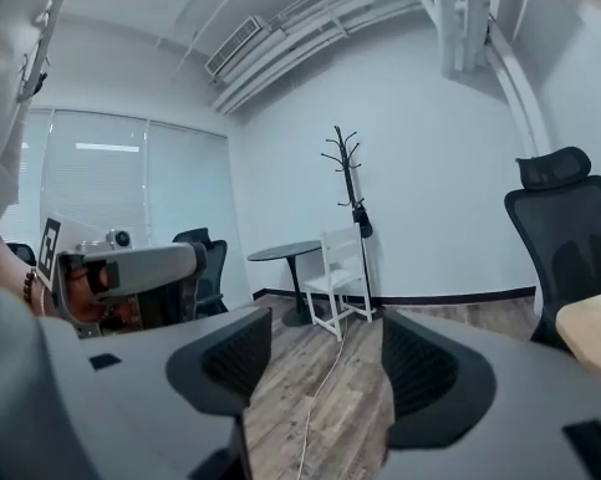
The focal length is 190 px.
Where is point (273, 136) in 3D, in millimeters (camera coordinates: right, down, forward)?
(-377, -1312, 2176)

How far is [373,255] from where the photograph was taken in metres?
1.675

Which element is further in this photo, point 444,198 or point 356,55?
point 356,55

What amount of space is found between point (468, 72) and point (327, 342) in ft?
8.274

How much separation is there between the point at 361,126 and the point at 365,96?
31.7 cm

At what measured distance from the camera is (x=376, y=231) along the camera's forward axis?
5.297 ft

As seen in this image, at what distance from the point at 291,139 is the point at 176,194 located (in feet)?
4.897

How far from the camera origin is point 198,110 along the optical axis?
2.060 metres

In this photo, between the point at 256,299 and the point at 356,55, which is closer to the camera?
the point at 356,55

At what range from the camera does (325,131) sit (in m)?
1.732

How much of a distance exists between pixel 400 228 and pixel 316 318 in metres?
1.089

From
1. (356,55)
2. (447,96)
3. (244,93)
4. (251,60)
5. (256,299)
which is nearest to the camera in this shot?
(447,96)

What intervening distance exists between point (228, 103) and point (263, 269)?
2.423m

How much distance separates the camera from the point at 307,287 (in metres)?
1.719

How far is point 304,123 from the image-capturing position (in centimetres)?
187.3

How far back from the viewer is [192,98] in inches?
77.56

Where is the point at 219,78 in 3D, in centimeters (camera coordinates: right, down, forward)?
(-132.1, -238.5, 216.9)

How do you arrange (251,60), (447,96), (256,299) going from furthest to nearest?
(256,299), (251,60), (447,96)

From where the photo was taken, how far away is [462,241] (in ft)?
3.869

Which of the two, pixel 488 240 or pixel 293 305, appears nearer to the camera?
pixel 488 240

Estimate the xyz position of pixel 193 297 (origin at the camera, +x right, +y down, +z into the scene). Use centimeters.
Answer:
(-10.5, 5.8, 17.4)

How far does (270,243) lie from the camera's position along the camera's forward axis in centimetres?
247.1

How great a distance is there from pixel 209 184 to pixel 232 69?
4.918 ft
